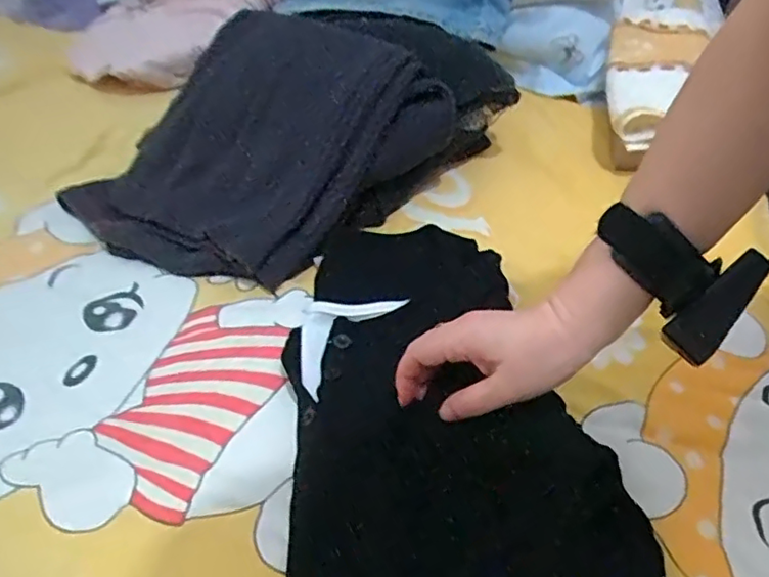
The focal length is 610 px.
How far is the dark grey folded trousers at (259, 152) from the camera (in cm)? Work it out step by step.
Opposite edges: (419, 20), (171, 272)
Real size ≈ 34.4 cm
Size in pixels = √((419 − 171)² + (272 − 20)²) = 354 px
Distance from the camera = focal length × real size / size in pixels = 610 × 34.4 / 354 = 59.3 cm
